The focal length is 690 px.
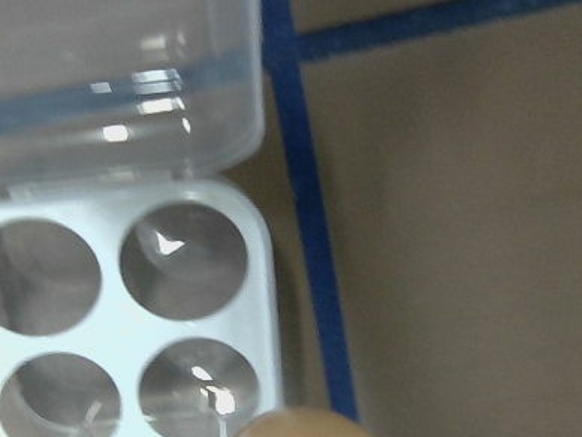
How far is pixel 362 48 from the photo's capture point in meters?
0.23

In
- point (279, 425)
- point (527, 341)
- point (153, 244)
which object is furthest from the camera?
point (527, 341)

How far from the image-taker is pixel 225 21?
0.22 meters

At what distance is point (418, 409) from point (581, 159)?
107mm

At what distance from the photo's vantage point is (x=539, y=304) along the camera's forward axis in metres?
0.26

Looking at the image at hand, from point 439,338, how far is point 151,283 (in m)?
0.11

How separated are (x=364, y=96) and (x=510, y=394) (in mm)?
127

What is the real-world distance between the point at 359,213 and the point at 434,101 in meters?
0.04

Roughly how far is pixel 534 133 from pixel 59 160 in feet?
0.53

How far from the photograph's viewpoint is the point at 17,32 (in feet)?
0.72

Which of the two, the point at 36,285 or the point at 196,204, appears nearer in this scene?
the point at 196,204

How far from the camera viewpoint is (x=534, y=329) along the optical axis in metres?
0.26

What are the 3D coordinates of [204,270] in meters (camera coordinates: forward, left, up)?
(0.232, 0.029, -0.017)

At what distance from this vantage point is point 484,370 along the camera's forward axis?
0.26 metres

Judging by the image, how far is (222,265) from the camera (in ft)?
0.76

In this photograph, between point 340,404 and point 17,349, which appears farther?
point 340,404

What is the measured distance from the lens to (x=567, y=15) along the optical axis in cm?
23.5

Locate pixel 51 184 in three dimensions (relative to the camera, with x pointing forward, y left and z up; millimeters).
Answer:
(224, 79, 11)

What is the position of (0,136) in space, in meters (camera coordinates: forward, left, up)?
(0.226, 0.096, 0.027)

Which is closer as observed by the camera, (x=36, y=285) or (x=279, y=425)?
(x=279, y=425)

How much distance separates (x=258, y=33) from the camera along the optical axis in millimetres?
227

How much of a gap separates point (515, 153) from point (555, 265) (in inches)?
1.75

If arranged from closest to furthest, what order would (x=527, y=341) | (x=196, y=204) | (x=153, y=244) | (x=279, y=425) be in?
1. (x=279, y=425)
2. (x=196, y=204)
3. (x=153, y=244)
4. (x=527, y=341)
